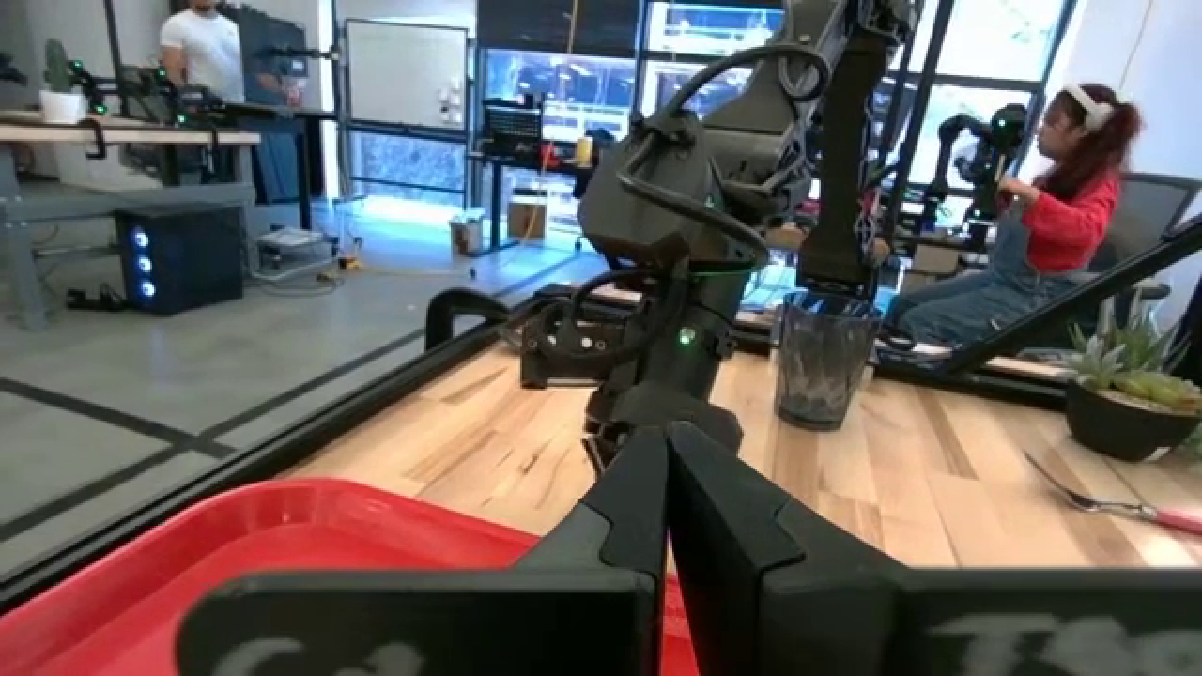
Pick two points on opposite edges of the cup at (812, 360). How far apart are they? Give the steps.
Actual span ~ 7.7 cm
Endpoints: (778, 354), (863, 369)
Span in the image = sqrt((863 - 778)**2 + (369 - 354)**2) = 86 px
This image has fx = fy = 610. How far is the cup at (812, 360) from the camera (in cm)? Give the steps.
Depth = focal length * actual span / span in the image = 610 * 7.7 / 86 = 54.6 cm
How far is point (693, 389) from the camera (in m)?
0.34
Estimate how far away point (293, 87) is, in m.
4.30
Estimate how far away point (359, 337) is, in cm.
314.9
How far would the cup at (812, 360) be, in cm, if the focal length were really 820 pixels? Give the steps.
Depth = focal length * actual span / span in the image = 820 * 7.7 / 86 = 73.4 cm
